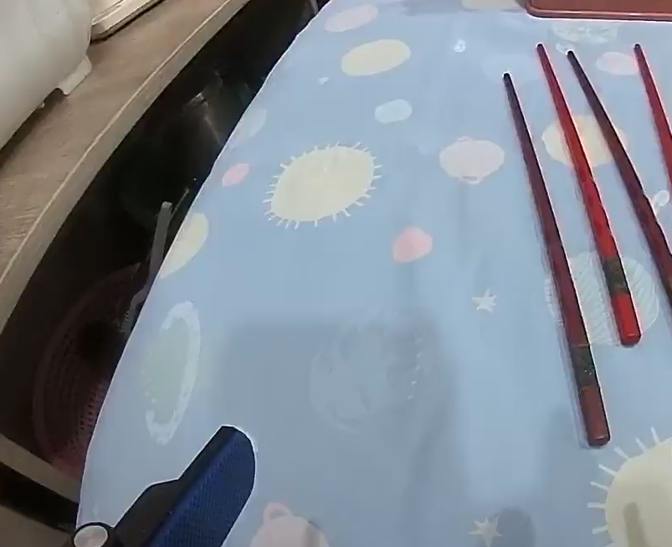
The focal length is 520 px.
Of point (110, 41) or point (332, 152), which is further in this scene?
point (110, 41)

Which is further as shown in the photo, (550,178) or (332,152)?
(332,152)

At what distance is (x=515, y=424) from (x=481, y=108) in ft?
0.636

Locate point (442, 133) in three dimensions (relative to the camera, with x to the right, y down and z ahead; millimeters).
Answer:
(58, -79, 280)

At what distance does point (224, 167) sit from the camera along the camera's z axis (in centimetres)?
32.7

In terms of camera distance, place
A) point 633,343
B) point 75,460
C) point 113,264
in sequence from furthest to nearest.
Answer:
point 113,264 > point 75,460 > point 633,343

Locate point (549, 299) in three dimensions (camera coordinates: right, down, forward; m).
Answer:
(0.085, 0.011, 0.194)

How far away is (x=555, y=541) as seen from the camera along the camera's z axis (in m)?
0.137

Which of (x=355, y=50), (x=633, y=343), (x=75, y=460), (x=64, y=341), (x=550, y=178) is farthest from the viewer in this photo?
(x=64, y=341)

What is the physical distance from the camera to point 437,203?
9.68 inches

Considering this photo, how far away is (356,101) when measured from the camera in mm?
327

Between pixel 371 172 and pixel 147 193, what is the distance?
19.74 inches

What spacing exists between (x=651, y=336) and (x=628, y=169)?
0.315 feet

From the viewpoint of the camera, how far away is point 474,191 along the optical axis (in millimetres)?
243

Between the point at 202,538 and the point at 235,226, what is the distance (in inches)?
8.29

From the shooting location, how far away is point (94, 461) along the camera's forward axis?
22.4 cm

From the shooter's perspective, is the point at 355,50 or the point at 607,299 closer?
the point at 607,299

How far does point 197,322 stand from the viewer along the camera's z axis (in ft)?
0.815

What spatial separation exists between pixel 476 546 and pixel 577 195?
0.540 ft

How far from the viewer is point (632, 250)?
0.194 m

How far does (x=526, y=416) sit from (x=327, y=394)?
7.7cm

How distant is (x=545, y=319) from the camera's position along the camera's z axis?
0.189 metres

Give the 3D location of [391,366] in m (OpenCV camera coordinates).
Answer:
(0.021, 0.036, 0.199)
